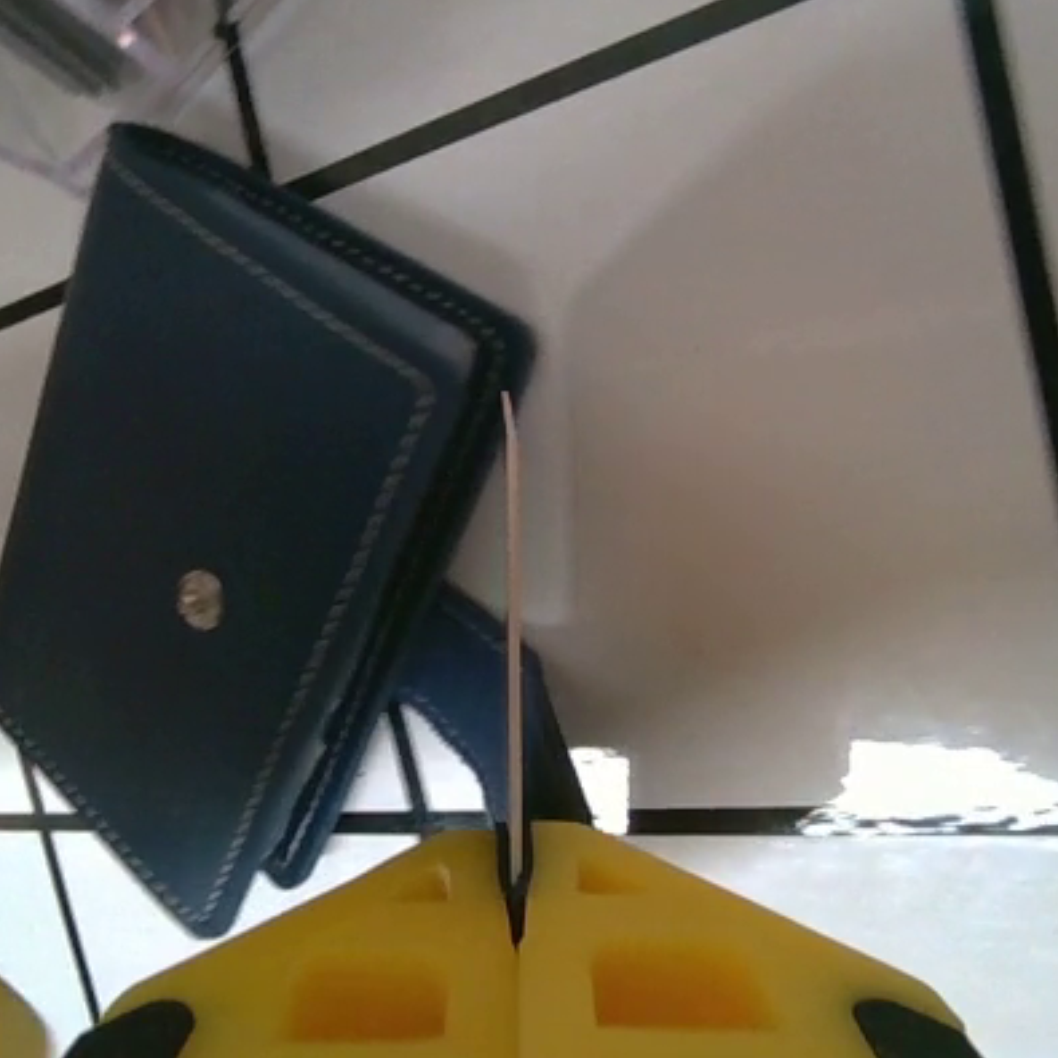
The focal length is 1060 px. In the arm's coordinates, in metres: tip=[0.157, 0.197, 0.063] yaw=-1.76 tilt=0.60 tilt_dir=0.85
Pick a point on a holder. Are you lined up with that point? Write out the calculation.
Holder: pixel (215, 593)
Spot straight below the gripper: (726, 695)
Gap right in the image ~ -0.070 m
Gap up in the image ~ 0.010 m
Image right, in the arm's axes = (cos(yaw), sin(yaw)) = (cos(-1.76), sin(-1.76)) = (-0.188, -0.982)
Image up, in the arm's axes = (-sin(yaw), cos(yaw)) = (0.982, -0.188)
Move = gap right * image right + gap up * image up = -0.070 * (-0.188, -0.982) + 0.010 * (0.982, -0.188) = (0.023, 0.067) m
Target = tip + move = (0.157, 0.197) + (0.023, 0.067) = (0.180, 0.264) m
Distance to move = sqrt(0.023**2 + 0.067**2) = 0.071 m
Lined up (within 0.02 m)? 0.071 >= 0.02, so no
